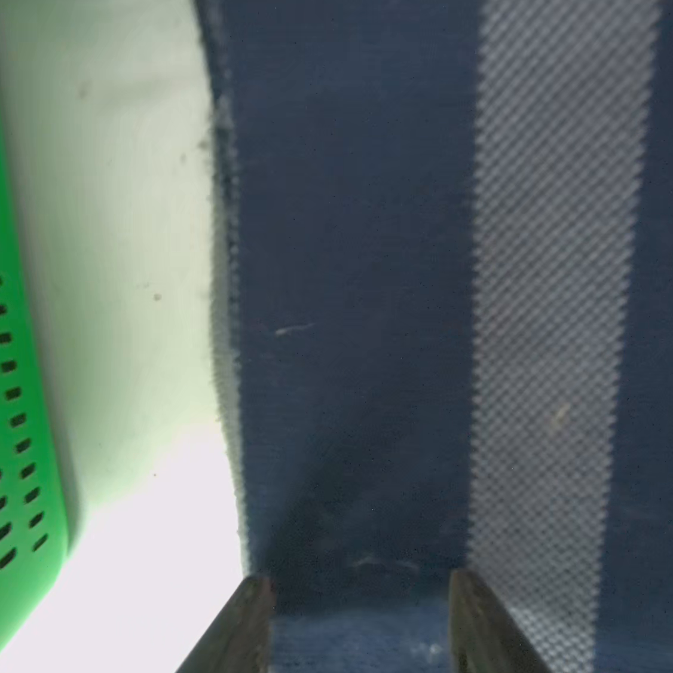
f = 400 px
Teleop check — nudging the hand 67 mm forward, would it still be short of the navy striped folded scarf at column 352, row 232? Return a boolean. False
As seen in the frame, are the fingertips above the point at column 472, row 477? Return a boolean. False
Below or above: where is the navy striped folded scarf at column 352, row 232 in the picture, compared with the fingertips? Above
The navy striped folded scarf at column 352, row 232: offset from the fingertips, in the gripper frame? Right by 5 mm, up by 68 mm and forward by 35 mm
